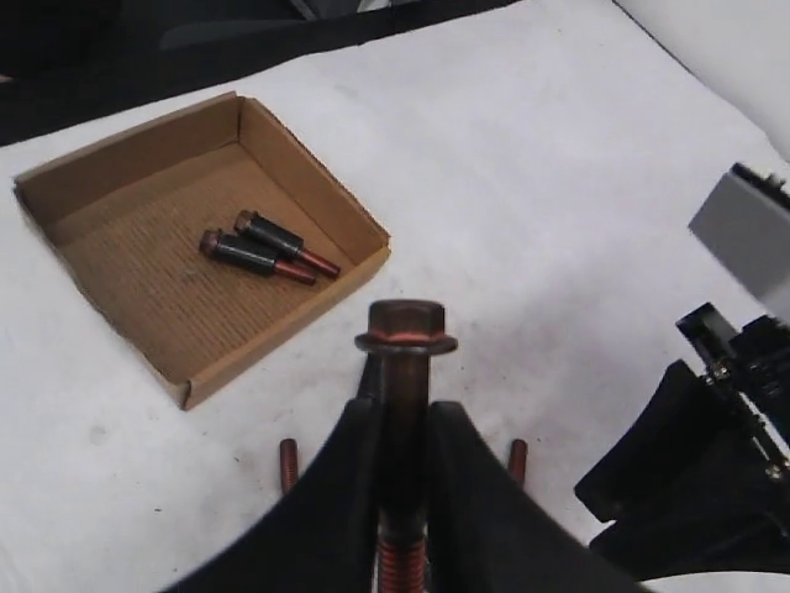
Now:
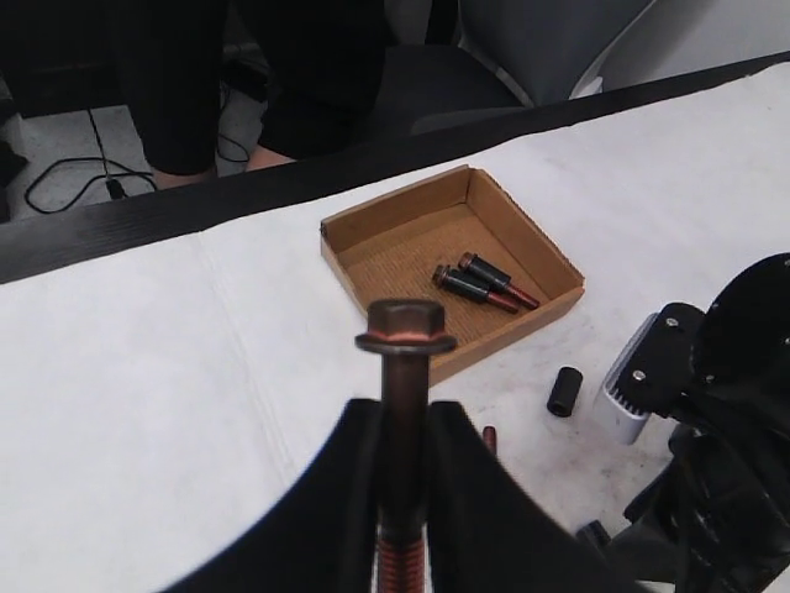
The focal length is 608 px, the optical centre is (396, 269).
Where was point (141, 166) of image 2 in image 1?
out of view
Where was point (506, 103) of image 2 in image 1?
[285, 16]
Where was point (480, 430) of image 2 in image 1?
[277, 445]
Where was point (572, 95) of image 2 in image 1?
[359, 8]
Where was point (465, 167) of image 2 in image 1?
[232, 95]
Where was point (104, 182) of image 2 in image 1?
out of view
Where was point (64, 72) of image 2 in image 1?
out of view
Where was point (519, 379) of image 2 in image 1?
[321, 369]
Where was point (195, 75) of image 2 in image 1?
out of view
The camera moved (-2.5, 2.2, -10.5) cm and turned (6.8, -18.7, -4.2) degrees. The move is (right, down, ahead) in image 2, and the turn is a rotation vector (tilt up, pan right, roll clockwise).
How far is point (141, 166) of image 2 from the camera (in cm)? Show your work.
Same point in image 1: out of view, so can't triangulate
Depth by eye ≈ 157.8 cm
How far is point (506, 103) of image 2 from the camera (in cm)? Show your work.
Same point in image 1: (285, 16)
Lens distortion: small
Corrected for the turn = (285, 16) rotated by (-6.8, 18.7, 4.2) degrees = (501, 98)
Disparity in x = 501 - 506 = -5 px, too small to triangulate
Depth by eye ≈ 116.1 cm
